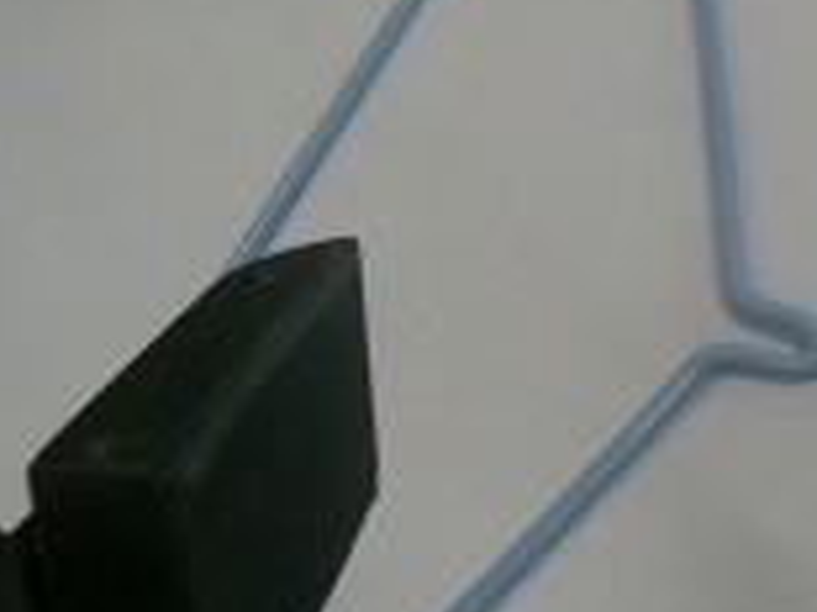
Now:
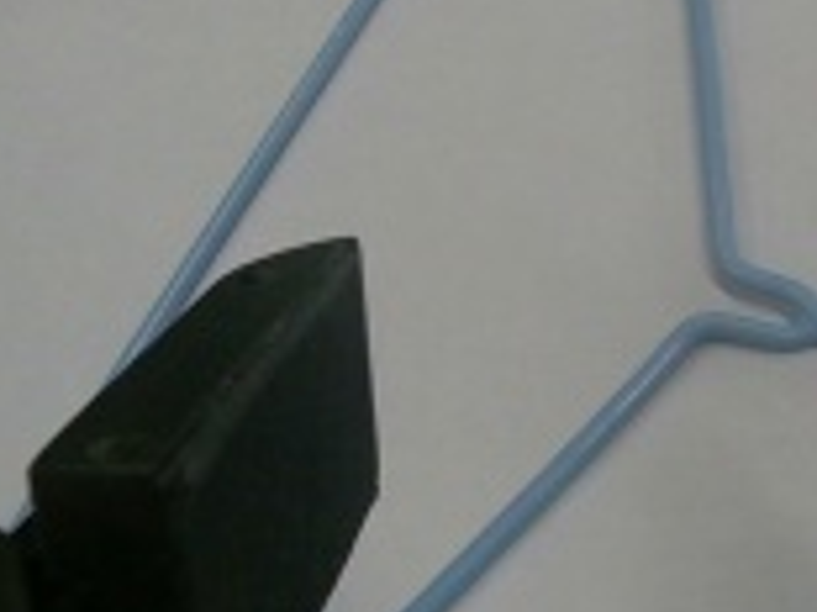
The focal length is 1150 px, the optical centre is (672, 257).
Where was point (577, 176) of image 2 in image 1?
[591, 210]
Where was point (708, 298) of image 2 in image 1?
[721, 329]
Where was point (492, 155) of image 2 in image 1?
[509, 189]
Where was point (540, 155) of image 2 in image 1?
[555, 189]
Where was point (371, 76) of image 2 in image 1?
[390, 112]
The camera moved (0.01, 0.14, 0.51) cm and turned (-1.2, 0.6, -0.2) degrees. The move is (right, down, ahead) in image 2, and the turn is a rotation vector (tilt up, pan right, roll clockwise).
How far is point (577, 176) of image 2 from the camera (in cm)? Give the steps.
Same point in image 1: (591, 210)
Lens distortion: small
Corrected for the turn = (591, 210) rotated by (1.2, -0.6, 0.2) degrees = (579, 185)
Disparity in y = 185 − 176 = 9 px, too small to triangulate
Estimated depth ≈ 22.1 cm
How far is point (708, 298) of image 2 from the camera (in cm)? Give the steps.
Same point in image 1: (721, 329)
Lens distortion: small
Corrected for the turn = (721, 329) rotated by (1.2, -0.6, 0.2) degrees = (709, 305)
Disparity in y = 305 − 298 = 7 px, too small to triangulate
Estimated depth ≈ 20.2 cm
